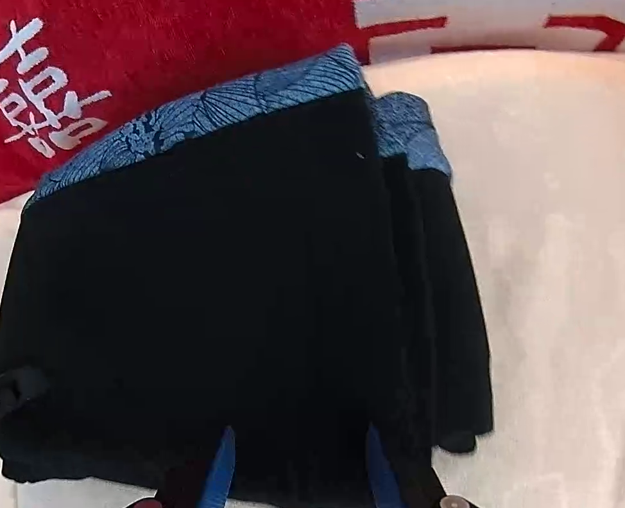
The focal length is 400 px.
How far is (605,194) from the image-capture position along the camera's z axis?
0.176 m

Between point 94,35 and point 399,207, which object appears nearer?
point 399,207

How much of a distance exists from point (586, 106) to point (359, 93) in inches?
6.39

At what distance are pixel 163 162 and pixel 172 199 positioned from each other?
0.029 metres

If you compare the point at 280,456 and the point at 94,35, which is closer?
the point at 280,456

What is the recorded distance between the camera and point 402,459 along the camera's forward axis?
8.8 centimetres

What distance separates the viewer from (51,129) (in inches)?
11.45

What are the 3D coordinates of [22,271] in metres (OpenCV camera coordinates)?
(-0.190, 0.001, 0.209)

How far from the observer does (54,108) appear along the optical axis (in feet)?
0.888

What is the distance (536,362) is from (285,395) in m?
0.117

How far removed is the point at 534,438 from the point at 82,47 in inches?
14.30

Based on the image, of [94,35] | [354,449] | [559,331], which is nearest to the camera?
[354,449]

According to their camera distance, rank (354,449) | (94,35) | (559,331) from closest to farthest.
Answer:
(354,449) < (559,331) < (94,35)

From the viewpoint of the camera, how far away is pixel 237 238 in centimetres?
15.8

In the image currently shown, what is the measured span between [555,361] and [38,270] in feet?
0.947

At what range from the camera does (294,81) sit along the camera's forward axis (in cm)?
17.2

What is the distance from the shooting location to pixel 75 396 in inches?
6.38

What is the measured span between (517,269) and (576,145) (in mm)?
94

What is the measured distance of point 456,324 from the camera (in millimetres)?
137

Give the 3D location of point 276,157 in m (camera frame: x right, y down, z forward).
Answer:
(-0.015, -0.041, 0.164)

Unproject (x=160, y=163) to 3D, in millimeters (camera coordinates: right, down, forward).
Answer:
(-78, -50, 194)

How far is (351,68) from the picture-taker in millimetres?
164
